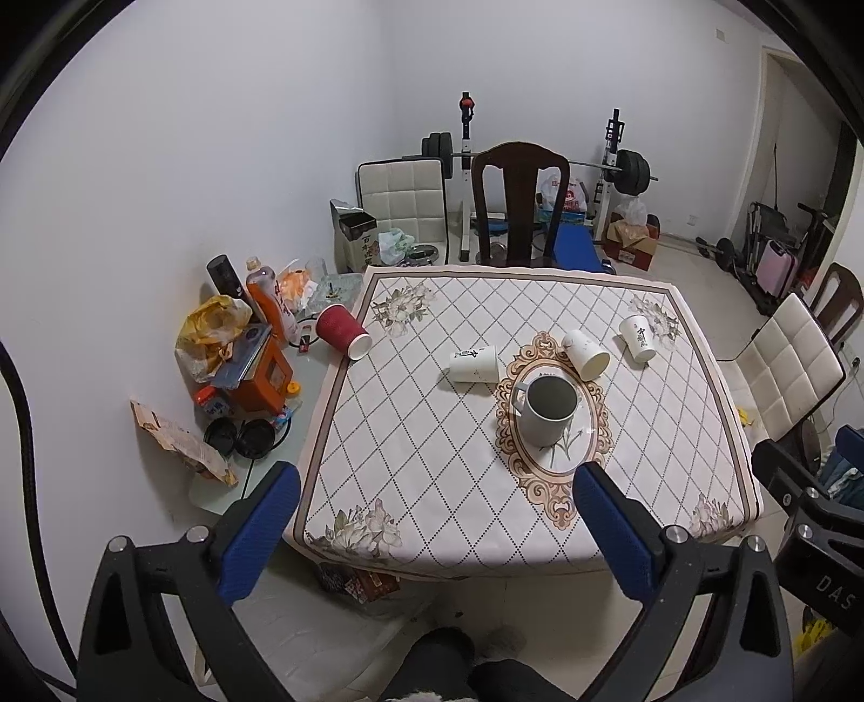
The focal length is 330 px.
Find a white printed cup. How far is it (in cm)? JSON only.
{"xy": [472, 364], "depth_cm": 57.9}
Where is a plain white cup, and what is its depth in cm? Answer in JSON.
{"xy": [586, 354], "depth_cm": 56.7}
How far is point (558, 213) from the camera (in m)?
1.270
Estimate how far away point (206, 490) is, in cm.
50.6
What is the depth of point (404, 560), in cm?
43.6
